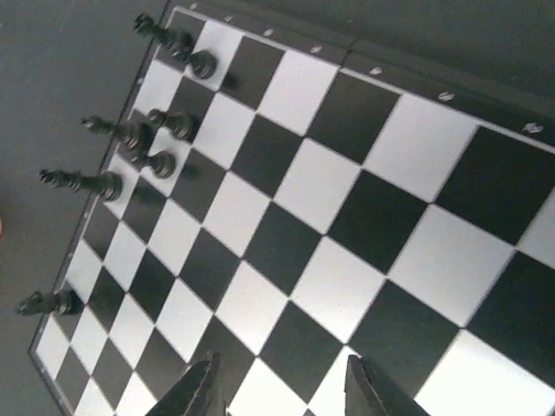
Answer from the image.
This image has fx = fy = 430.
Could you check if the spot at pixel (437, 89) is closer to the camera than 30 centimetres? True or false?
true

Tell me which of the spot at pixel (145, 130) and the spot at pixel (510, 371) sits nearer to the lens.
the spot at pixel (510, 371)

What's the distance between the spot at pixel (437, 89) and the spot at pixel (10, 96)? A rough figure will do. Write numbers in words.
forty-two centimetres

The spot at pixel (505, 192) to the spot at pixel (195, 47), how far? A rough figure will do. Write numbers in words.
eighteen centimetres

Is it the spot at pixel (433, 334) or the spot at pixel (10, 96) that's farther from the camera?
the spot at pixel (10, 96)

